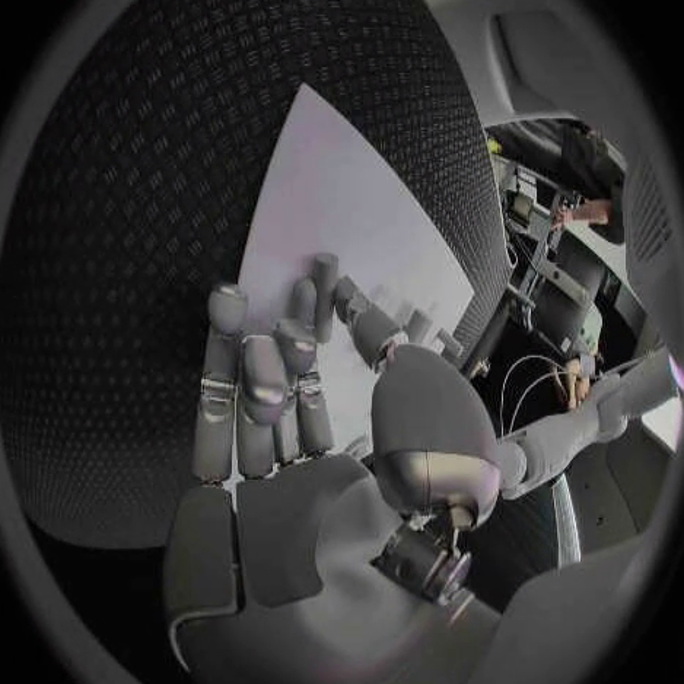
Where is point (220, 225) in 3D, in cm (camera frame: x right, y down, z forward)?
(-6.1, -4.8, 8.1)

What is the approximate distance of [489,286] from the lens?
0.386m

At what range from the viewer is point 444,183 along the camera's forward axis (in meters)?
0.145

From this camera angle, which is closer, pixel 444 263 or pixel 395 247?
pixel 395 247

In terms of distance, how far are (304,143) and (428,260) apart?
0.150m

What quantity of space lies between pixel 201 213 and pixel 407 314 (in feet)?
0.614

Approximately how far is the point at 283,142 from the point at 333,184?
3.4 cm

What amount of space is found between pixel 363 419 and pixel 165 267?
11.26 inches

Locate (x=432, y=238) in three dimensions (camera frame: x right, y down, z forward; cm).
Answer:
(8.9, -8.1, 17.0)

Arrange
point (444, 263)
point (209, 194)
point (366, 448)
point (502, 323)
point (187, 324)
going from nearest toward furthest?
point (209, 194)
point (187, 324)
point (444, 263)
point (366, 448)
point (502, 323)

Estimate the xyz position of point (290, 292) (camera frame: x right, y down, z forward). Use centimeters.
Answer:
(-3.1, -2.5, 11.6)

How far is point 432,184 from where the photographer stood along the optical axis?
13.9 centimetres

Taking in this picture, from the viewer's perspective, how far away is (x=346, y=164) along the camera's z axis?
94mm

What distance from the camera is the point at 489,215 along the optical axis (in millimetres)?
228

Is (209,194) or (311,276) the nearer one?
(209,194)

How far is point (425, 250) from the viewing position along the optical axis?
0.172m

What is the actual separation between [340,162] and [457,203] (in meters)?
0.153

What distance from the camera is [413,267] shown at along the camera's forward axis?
17.4 centimetres

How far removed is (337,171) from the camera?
94 mm

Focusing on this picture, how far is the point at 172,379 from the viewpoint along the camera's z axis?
0.331 ft

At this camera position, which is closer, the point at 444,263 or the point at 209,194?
the point at 209,194

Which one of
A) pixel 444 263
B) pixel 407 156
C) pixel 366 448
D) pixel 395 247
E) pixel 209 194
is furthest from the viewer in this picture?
pixel 366 448

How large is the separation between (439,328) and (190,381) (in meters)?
0.310
